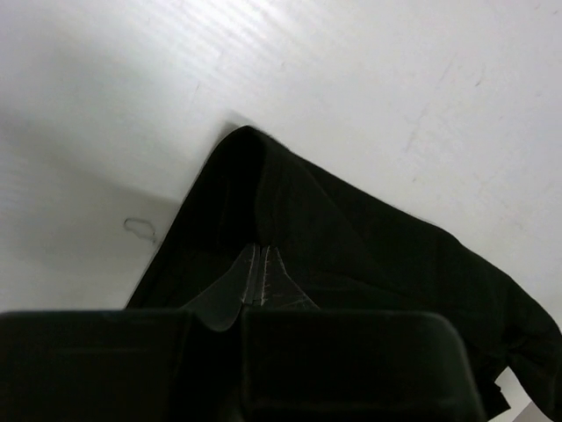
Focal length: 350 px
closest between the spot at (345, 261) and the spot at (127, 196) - the spot at (127, 196)
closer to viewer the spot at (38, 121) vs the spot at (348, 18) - the spot at (38, 121)
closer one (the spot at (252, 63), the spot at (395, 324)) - the spot at (395, 324)
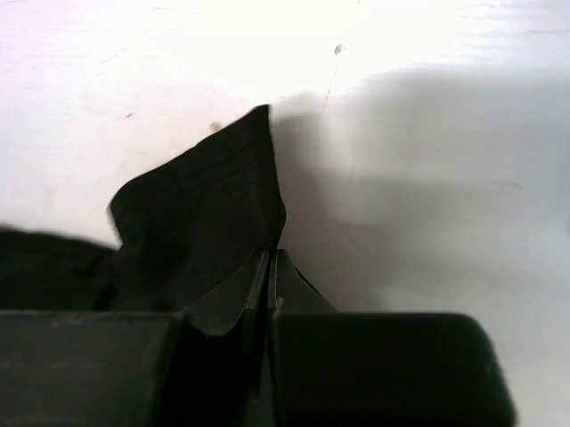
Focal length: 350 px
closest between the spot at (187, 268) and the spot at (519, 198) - the spot at (519, 198)
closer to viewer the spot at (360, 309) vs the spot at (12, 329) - the spot at (12, 329)
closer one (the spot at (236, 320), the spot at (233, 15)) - the spot at (236, 320)
